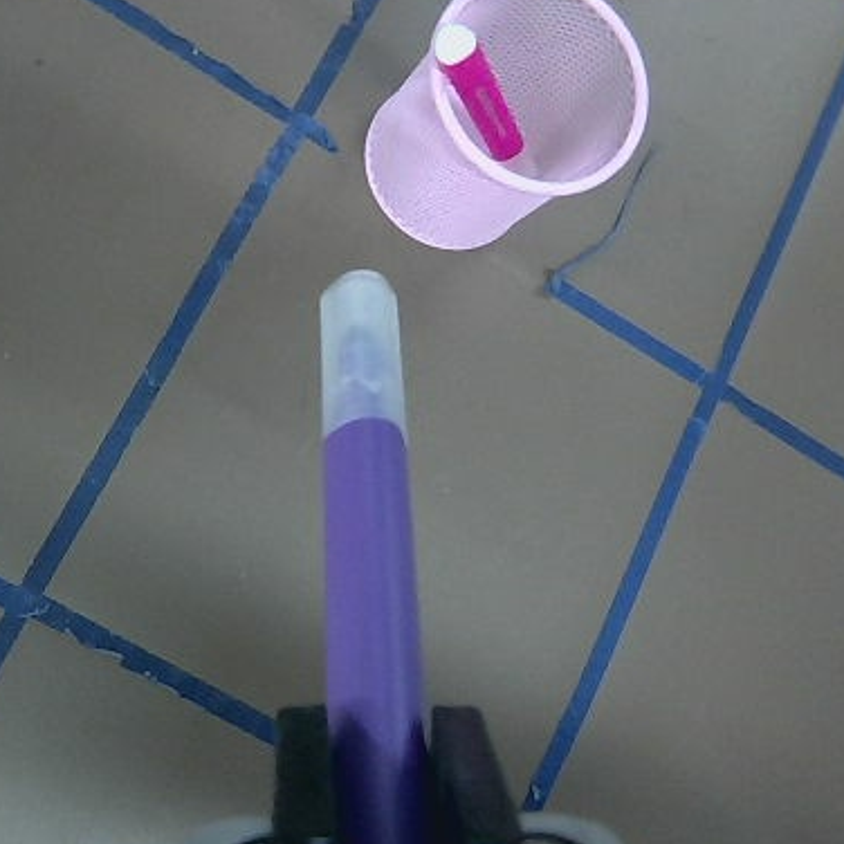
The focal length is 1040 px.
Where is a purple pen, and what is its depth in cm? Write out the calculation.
Position in the image: (373, 645)
Edges: (326, 607), (416, 602)
Apparent size = √((416 − 326)² + (607 − 602)²) = 90 px
Actual size ≈ 1.4 cm
Depth = focal length × actual size / apparent size = 1040 × 1.4 / 90 = 16.2 cm
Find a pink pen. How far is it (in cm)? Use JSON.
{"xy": [463, 61], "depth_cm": 35.8}
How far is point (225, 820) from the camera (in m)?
0.422
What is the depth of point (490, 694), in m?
0.450
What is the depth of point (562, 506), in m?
0.465
